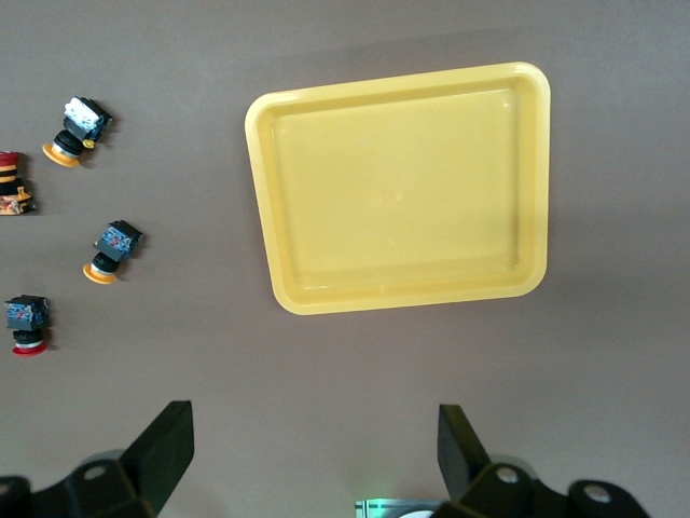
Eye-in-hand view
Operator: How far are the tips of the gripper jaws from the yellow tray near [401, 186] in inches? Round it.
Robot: 15 inches
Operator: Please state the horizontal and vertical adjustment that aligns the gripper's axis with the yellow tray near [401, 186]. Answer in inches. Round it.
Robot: 3 inches right and 4 inches up
